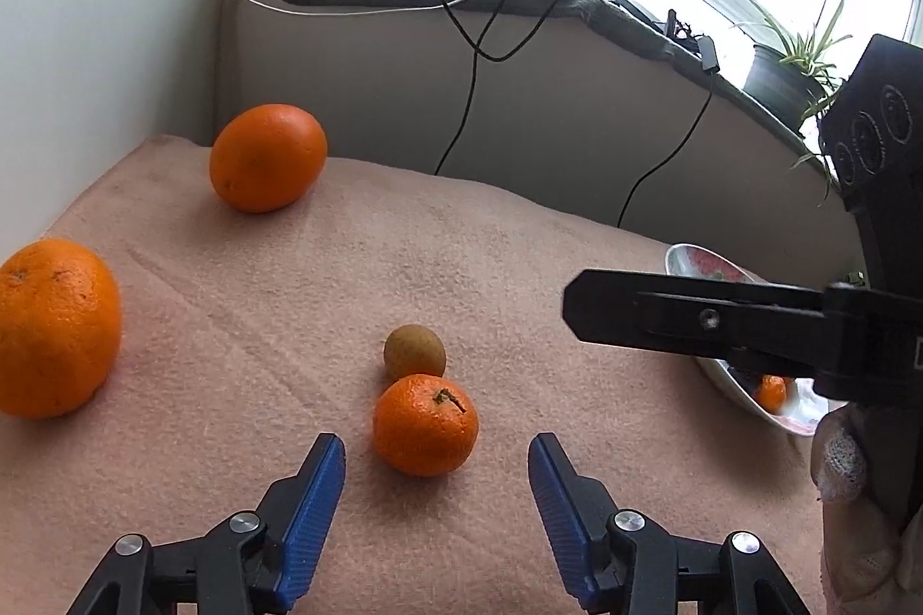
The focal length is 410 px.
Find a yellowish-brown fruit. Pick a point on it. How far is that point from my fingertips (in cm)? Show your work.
Where the fingertips would meet: pixel (436, 443), depth: about 13.1 cm
Yellowish-brown fruit: pixel (413, 348), depth: about 16.1 cm
Ahead = object depth - fingertip depth = 16.1 - 13.1 = 3.0 cm
Right of the fingertips: about -0.9 cm
Down from the fingertips: about -3.0 cm
Straight-line distance = sqrt(ahead^2 + right^2 + down^2) = sqrt(3.0^2 + (-0.9)^2 + (-3.0)^2) = 4.3 cm
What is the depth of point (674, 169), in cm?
42.8
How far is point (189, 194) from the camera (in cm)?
21.3
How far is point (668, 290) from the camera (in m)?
0.09
